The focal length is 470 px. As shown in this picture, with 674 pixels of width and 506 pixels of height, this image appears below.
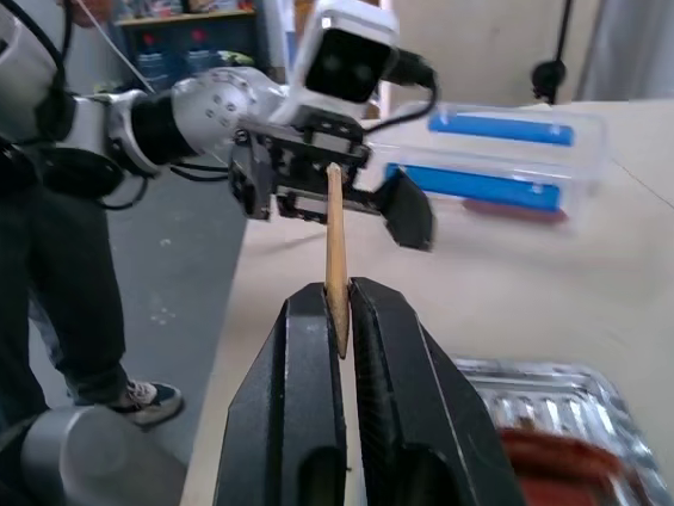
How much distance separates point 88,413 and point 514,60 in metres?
0.988

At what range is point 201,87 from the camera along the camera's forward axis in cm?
33.9

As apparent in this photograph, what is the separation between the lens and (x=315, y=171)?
0.260 meters

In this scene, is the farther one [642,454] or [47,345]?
[47,345]

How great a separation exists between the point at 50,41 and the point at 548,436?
0.383 meters

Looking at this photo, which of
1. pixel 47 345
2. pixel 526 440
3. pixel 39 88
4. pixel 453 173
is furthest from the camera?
pixel 47 345

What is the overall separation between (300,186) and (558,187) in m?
0.243

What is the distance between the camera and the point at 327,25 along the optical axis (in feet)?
0.764

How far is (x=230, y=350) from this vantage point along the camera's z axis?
1.066ft

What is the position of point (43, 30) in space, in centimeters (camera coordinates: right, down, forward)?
(-19.8, -15.1, 30.9)

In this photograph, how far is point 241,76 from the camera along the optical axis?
0.340 meters

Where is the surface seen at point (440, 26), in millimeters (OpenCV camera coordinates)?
(207, -454, 956)

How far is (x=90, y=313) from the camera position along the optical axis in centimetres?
91.9

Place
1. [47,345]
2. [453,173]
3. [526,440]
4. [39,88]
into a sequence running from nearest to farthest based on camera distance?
[526,440], [39,88], [453,173], [47,345]

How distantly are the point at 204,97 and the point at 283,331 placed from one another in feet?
0.992

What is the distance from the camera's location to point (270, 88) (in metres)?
0.345

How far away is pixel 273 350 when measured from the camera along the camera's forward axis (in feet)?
0.236

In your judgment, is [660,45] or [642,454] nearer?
[642,454]

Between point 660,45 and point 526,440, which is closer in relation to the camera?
point 526,440

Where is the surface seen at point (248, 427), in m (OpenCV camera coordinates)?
(-0.012, 0.023, 0.061)

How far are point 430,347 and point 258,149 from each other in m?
0.195

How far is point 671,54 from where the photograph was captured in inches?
40.07

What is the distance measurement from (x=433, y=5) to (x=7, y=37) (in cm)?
84.7
